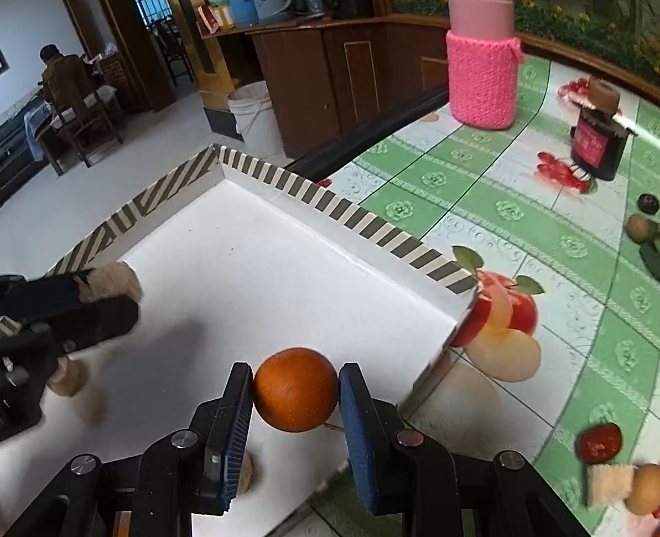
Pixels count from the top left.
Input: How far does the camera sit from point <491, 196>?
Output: approximately 9.8 inches
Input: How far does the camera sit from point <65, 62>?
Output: approximately 69.8 inches
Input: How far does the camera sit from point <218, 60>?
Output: approximately 63.0 inches
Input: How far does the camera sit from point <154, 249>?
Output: approximately 9.2 inches
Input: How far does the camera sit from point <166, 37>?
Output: approximately 119.7 inches
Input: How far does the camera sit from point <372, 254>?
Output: approximately 7.9 inches
